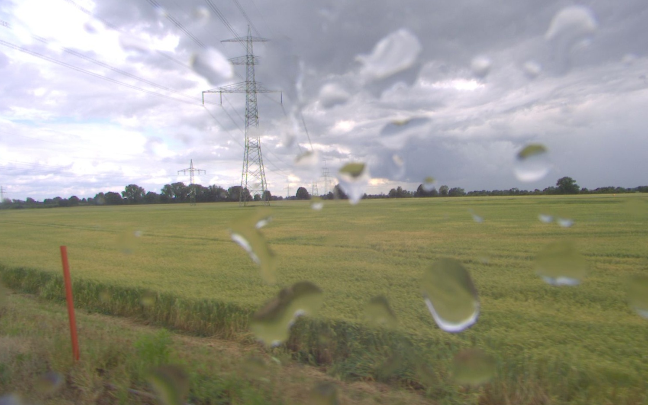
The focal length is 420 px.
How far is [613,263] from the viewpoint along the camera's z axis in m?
14.7

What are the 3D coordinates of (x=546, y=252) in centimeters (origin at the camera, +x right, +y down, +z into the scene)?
(959, 204, 1747)

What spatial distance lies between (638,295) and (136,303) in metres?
11.9

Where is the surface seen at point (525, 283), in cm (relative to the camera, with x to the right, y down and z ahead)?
(554, 214, 1121)

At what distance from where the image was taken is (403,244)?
22621mm

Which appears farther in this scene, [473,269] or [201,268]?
[201,268]

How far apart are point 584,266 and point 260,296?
440 inches

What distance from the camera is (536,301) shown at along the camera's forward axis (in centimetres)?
948

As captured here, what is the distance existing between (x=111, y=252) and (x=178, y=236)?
1162 cm

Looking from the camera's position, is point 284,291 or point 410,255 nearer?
point 284,291

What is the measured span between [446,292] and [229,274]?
22.9 ft

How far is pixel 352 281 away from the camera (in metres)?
12.4

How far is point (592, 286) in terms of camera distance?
1072 cm

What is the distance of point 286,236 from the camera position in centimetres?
2998

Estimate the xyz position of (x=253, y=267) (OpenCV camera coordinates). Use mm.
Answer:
(-2484, 2229, 15256)

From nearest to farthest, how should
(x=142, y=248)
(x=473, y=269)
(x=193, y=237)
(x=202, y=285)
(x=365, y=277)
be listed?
(x=202, y=285)
(x=365, y=277)
(x=473, y=269)
(x=142, y=248)
(x=193, y=237)

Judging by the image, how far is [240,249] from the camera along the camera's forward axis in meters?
21.9

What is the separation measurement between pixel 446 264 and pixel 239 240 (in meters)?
16.7

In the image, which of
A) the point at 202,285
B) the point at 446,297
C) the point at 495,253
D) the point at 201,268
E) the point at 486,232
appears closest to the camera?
the point at 446,297

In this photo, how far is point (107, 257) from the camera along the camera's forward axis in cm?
1927

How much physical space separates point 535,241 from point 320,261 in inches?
528

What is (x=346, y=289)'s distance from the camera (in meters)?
11.2

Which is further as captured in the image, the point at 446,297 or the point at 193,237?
the point at 193,237
